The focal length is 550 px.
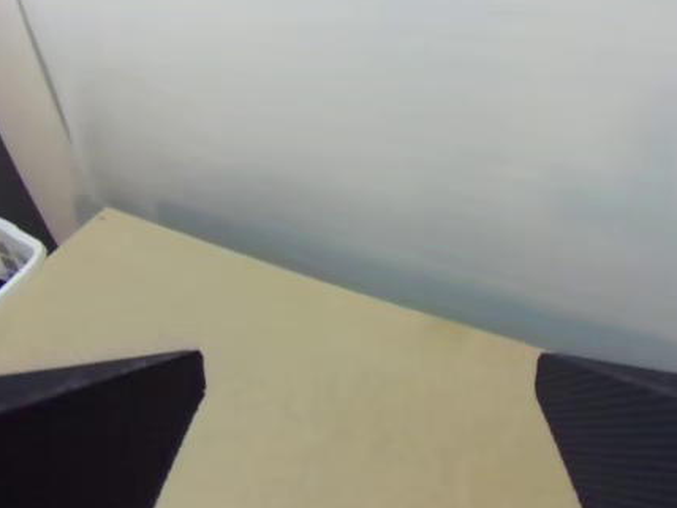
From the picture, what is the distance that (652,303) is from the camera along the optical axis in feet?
1.693

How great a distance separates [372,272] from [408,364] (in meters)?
0.268

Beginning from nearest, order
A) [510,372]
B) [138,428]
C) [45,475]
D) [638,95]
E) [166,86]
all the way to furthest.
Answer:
[45,475] → [138,428] → [638,95] → [510,372] → [166,86]

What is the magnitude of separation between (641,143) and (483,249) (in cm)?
23.5

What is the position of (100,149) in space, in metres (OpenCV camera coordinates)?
(-0.490, -0.208, 1.026)

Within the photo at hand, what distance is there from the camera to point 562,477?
1.253 ft

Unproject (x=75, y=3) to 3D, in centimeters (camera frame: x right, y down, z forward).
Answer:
(-45.7, -41.7, 77.7)

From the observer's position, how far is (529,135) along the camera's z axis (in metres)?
0.488

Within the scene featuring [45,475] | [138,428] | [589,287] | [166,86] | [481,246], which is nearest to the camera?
[45,475]

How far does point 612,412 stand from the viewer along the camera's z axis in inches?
2.95

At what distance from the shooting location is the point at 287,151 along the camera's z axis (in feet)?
2.301

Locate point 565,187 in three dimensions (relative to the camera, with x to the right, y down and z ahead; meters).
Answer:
(0.223, -0.064, 0.499)

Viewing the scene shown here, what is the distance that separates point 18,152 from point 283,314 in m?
1.284

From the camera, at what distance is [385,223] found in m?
0.682

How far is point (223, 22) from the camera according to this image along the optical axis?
0.619 metres

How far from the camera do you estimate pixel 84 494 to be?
66mm

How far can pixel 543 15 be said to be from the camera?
40.5cm

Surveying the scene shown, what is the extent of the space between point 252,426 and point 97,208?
94.5cm

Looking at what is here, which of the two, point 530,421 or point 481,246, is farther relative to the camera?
point 481,246

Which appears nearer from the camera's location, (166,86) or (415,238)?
(415,238)

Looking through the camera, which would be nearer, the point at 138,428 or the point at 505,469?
the point at 138,428

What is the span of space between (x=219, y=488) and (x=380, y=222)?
0.383 meters

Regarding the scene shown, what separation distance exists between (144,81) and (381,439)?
647mm
